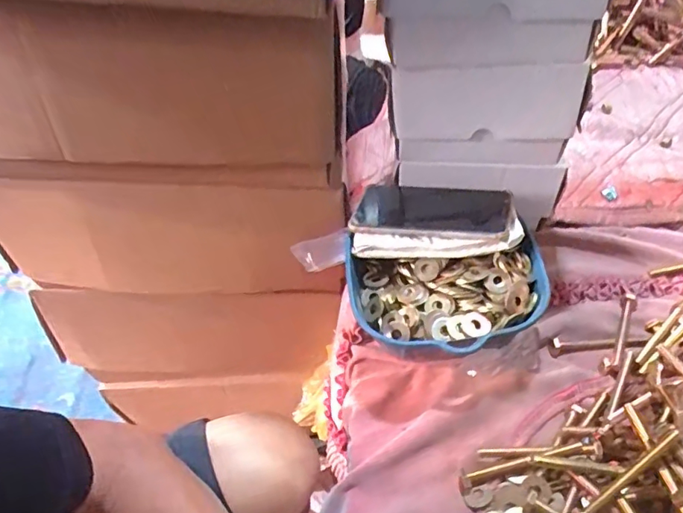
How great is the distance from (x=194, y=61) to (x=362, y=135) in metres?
0.347

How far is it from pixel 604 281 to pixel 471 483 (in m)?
0.282

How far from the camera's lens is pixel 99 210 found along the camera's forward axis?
1.869ft

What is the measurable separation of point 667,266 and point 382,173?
36.0 cm

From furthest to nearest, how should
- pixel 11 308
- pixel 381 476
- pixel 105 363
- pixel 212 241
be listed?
pixel 11 308, pixel 105 363, pixel 212 241, pixel 381 476

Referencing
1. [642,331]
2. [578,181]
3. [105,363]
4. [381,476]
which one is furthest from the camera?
[105,363]

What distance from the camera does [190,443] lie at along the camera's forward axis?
0.416 meters

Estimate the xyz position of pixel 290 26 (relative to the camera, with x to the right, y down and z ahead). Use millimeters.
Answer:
(-34, -166, 411)

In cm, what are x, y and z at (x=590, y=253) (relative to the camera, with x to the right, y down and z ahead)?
(29.2, -0.3, 57.1)

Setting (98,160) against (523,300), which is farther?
(98,160)

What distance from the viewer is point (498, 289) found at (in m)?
0.474

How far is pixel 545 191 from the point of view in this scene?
1.822 feet

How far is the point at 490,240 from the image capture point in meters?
0.471

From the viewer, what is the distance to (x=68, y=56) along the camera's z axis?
44.1 centimetres

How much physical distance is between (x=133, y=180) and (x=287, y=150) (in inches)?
6.26

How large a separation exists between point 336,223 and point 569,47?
0.931 feet

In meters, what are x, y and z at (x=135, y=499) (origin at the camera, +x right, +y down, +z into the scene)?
(-0.138, 0.166, 0.345)

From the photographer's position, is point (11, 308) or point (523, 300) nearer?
point (523, 300)

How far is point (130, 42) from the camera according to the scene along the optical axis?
430 mm

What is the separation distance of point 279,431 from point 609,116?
2.150 ft

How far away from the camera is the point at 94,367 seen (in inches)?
29.49

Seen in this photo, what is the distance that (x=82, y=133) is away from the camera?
0.494 m

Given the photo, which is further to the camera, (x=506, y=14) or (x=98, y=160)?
(x=98, y=160)
